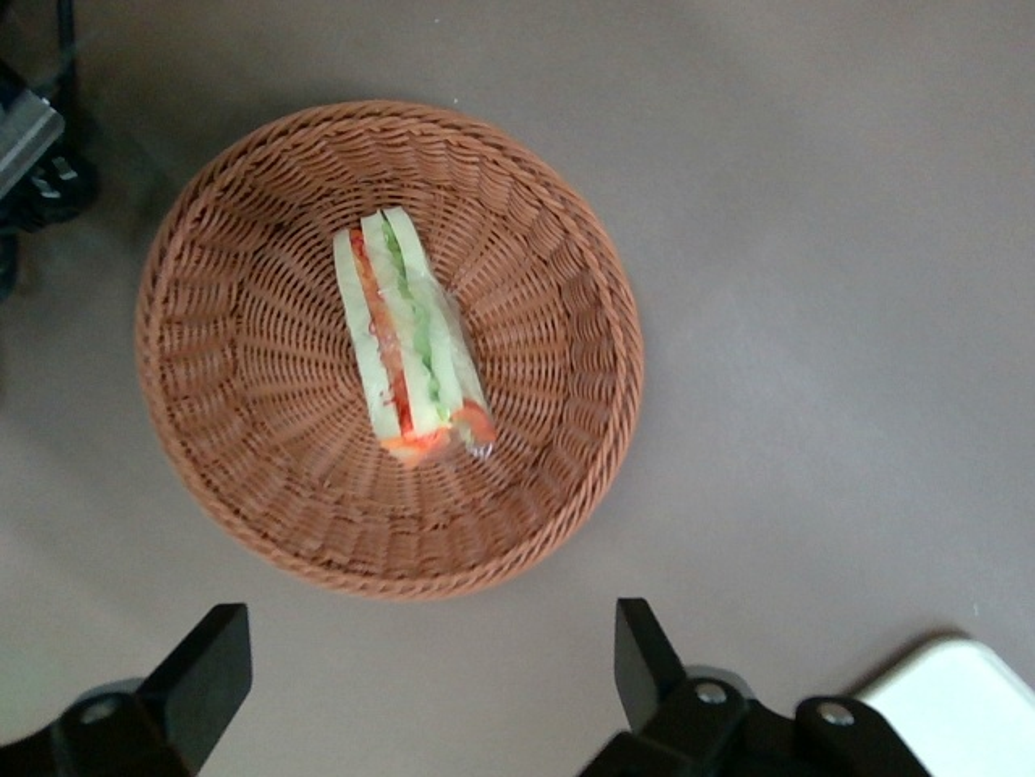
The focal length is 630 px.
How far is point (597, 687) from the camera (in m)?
0.478
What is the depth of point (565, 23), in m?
0.360
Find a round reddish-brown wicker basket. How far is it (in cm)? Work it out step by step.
Location: (228, 437)
Edge pixels: (138, 350), (642, 350)
Span in pixels = 642 − 138 = 504 px
Actual span ≈ 29.0 cm
Distance = focal length × actual span / span in pixels = 630 × 29.0 / 504 = 36.2 cm
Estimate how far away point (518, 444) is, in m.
0.414
